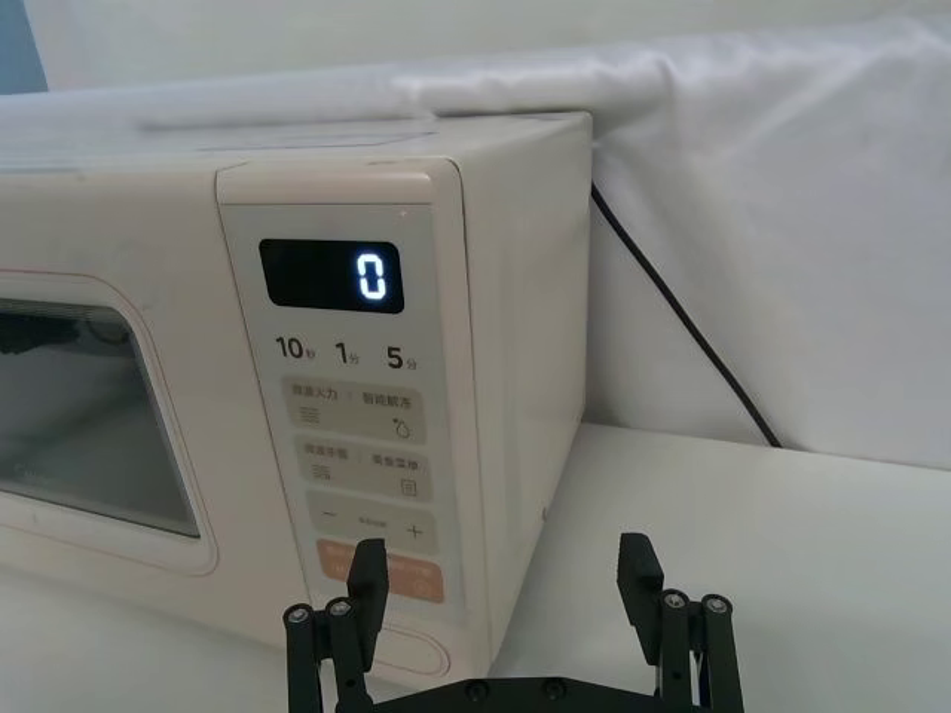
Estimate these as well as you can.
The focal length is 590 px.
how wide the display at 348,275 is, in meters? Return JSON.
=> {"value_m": 0.023}
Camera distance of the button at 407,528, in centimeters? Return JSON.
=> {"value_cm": 23.2}
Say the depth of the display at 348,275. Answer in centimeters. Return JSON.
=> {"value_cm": 19.1}
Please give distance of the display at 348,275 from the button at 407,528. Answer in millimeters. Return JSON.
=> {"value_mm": 103}
